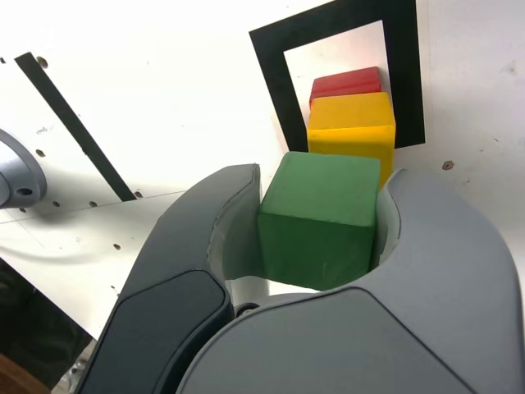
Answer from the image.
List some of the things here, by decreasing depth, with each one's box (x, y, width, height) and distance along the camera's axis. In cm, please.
- red cube: [309, 67, 72, 40]; 18.9 cm
- yellow cube: [308, 92, 87, 95]; 14.7 cm

